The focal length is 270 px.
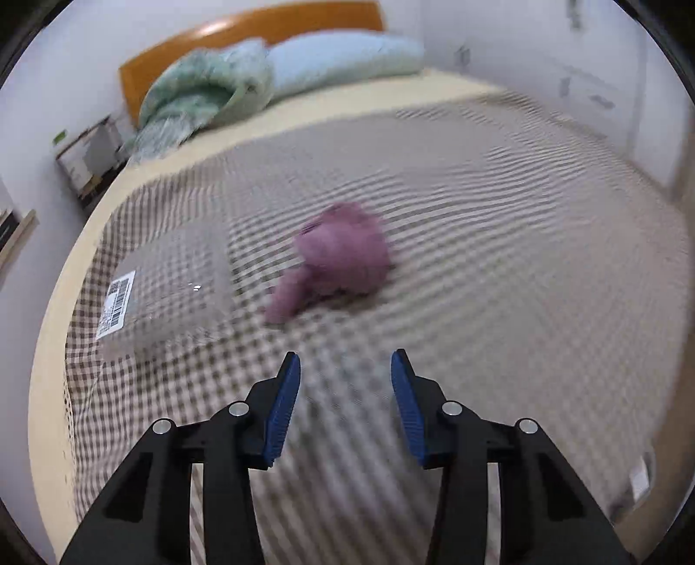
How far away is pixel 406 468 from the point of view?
124 millimetres

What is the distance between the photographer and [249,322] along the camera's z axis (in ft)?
0.652

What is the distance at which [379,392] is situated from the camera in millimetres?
154

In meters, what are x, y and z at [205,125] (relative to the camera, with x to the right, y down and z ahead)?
(-0.447, -0.537, 0.653)

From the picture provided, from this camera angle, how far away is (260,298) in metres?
0.212

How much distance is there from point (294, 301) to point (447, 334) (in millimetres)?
110

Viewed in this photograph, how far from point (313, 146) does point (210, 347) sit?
37.3 centimetres

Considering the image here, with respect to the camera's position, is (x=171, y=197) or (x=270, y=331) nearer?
(x=270, y=331)

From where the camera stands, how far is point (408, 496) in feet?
0.370

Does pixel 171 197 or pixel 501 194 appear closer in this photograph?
pixel 501 194

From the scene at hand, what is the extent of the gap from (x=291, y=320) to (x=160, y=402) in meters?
0.129

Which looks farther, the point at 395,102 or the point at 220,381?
the point at 395,102

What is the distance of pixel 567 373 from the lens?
138 mm

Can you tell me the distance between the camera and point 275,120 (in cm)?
62.3

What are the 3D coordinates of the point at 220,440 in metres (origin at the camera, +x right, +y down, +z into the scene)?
(-0.038, 0.045, 0.067)

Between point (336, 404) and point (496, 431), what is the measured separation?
10.2cm

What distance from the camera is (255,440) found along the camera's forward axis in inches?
2.80

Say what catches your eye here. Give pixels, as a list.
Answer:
- clear bag [169,287]
- purple wad [343,257]
